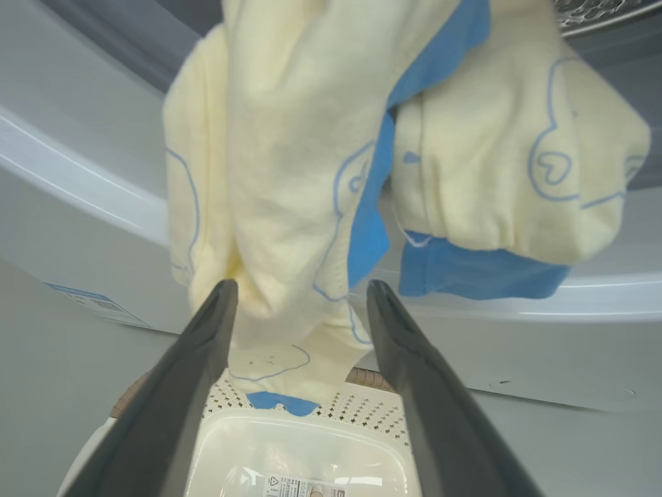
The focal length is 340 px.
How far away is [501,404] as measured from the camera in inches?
15.14

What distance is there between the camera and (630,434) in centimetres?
38.6

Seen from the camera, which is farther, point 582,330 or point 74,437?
point 74,437

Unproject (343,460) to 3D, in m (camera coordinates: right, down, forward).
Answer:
(0.011, 0.208, 0.337)

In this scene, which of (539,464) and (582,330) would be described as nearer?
(582,330)

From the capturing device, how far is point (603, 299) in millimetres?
169

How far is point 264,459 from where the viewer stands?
0.331m

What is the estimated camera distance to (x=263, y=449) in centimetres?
33.5

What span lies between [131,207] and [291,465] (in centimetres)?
29.3

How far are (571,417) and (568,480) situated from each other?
0.062 meters

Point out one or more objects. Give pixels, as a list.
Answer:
- clothes (302, 173)

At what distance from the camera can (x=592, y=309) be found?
0.172 m

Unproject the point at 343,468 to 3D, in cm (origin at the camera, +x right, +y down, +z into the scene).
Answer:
(1.2, 21.5, 33.4)

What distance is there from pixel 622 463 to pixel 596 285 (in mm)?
343

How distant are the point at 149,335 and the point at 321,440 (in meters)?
0.225

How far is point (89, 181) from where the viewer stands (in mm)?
155

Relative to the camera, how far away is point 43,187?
147 mm
